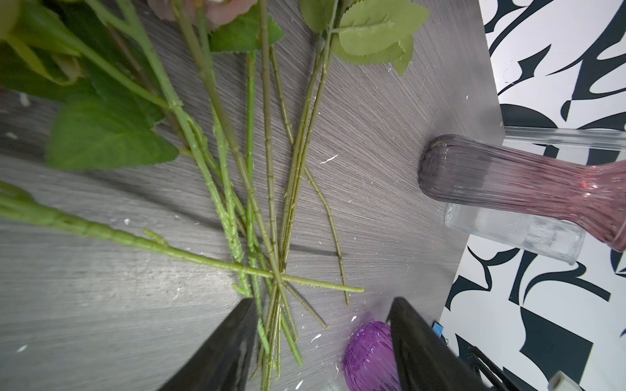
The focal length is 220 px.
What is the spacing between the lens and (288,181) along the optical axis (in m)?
0.189

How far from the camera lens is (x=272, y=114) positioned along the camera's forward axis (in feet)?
0.559

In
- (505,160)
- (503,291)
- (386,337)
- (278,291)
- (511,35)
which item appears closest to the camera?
(278,291)

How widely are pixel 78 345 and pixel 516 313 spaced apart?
0.902 m

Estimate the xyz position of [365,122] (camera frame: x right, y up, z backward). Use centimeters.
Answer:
(5.1, 6.9, -24.3)

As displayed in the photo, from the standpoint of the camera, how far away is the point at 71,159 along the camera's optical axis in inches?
2.70

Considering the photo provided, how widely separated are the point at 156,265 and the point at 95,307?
3.3 cm

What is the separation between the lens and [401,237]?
14.63 inches

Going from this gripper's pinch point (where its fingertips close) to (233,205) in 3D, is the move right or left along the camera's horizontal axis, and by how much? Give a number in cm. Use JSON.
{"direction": "left", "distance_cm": 5.9}

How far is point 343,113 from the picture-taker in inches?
8.58

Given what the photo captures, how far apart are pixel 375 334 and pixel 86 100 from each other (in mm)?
392

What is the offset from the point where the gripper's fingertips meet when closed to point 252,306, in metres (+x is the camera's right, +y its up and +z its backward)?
(-0.029, 0.003, 0.001)

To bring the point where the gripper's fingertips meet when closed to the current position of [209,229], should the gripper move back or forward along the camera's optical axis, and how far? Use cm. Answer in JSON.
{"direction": "forward", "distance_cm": 6.4}

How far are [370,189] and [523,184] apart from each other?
0.627ft

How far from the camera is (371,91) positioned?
23.8cm

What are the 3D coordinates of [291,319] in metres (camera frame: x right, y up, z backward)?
(-0.029, -0.130, -0.232)

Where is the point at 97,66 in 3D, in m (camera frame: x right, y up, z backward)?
(-0.093, 0.047, -0.091)

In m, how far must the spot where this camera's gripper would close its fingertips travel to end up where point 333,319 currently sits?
0.228

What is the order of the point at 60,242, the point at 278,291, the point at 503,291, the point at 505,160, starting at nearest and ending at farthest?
the point at 60,242 → the point at 278,291 → the point at 505,160 → the point at 503,291

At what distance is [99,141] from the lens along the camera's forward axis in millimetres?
75

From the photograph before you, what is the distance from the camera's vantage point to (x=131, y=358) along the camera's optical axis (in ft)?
0.473

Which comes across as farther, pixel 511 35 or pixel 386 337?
pixel 511 35

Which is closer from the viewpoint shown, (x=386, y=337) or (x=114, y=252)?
(x=114, y=252)

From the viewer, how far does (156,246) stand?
134mm

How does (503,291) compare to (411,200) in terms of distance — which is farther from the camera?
(503,291)

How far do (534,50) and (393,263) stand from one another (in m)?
0.500

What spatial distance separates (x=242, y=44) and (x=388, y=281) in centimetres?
38.0
